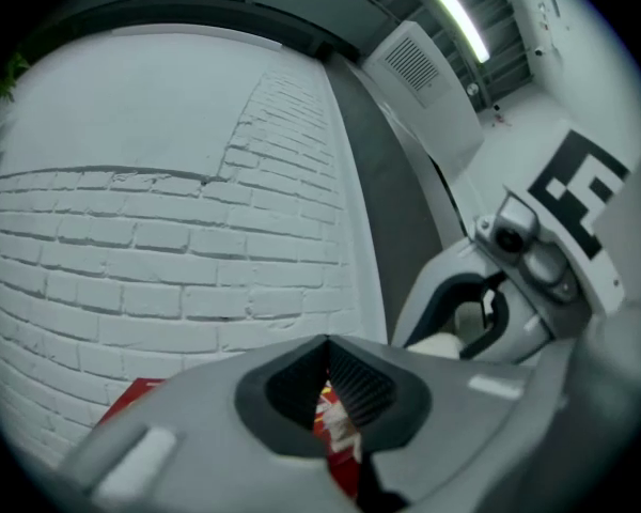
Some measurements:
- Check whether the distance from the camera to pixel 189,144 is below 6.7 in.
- no
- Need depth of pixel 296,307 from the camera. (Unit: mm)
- Estimated at 353 mm.
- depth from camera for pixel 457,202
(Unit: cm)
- The depth is 201.1 cm.
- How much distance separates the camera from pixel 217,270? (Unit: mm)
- Roughly 287 mm from the viewpoint.
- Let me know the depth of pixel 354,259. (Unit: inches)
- 19.0 in.
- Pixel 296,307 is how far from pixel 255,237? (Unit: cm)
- It comes to 18.3 cm.
